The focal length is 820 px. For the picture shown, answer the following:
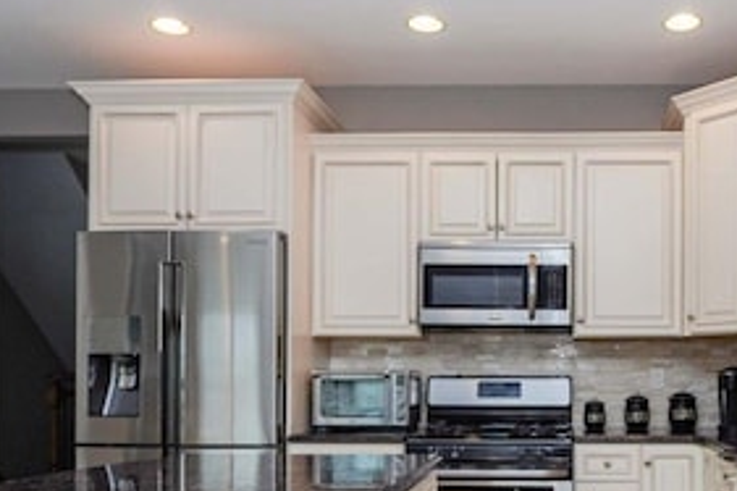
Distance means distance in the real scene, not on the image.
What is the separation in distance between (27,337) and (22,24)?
142 inches

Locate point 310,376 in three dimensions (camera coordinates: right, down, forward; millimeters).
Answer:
(-258, 640, 3990)

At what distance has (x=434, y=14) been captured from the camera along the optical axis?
3.49m

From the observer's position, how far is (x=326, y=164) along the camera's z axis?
410 centimetres

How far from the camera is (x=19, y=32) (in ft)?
13.1

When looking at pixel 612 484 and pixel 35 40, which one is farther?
pixel 35 40

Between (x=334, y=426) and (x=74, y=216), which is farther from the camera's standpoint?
(x=74, y=216)

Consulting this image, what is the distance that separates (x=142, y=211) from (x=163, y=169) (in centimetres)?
21

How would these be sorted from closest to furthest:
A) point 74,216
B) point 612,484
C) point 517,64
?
point 612,484 → point 517,64 → point 74,216

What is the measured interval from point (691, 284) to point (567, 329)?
2.00ft

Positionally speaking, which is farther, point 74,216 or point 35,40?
point 74,216

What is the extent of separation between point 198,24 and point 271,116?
0.46m

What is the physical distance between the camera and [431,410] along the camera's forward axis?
13.2ft

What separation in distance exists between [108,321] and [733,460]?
2.65m

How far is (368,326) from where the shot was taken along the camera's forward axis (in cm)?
397

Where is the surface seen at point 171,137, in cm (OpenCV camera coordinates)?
(-85, -46, 401)

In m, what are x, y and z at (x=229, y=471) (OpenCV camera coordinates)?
(-0.35, 0.60, 2.18)

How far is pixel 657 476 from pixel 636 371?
0.74 m

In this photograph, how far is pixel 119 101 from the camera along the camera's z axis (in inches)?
161

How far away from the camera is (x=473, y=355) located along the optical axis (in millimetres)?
4138

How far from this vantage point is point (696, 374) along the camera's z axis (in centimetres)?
389

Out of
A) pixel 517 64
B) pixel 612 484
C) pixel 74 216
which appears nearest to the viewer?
pixel 612 484

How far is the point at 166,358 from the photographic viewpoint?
145 inches
